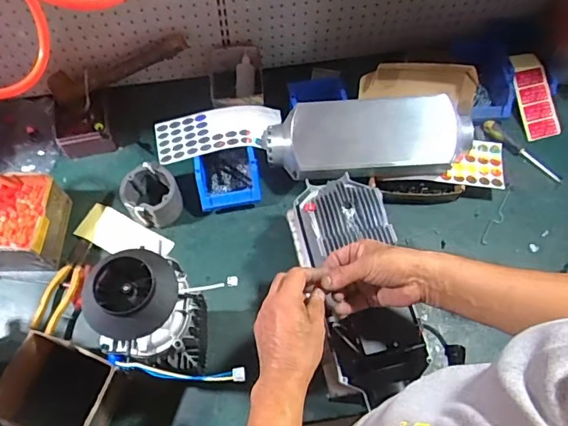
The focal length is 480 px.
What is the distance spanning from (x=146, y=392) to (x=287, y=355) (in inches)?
14.03

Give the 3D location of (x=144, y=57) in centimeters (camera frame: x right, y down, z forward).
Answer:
(-28.4, -31.8, 98.0)

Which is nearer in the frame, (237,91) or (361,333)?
(361,333)

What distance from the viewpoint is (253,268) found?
888mm

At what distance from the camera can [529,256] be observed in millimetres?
915

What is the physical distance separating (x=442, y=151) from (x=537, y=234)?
0.858ft

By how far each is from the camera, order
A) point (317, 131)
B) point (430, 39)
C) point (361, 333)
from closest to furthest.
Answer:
point (361, 333) → point (317, 131) → point (430, 39)

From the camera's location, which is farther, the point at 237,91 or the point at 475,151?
the point at 237,91

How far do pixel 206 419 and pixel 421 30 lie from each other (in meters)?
0.915

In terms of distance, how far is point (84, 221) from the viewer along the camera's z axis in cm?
92.1

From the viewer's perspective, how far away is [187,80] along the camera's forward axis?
1.084 m

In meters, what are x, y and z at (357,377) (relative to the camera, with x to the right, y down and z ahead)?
(0.101, 0.226, 0.662)

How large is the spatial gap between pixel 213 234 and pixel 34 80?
0.427 meters

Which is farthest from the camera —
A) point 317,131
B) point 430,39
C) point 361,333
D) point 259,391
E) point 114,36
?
point 430,39

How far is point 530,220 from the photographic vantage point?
945 millimetres

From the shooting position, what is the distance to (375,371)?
64.2 cm

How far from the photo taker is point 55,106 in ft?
3.323

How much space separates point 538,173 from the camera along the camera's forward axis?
99.4 cm

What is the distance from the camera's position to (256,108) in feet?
3.202

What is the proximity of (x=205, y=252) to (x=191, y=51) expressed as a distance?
1.423 ft

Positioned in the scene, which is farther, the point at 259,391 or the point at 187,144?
the point at 187,144

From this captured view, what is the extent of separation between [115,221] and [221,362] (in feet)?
1.110

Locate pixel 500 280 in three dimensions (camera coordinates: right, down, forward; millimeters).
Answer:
(239, 75, 536)
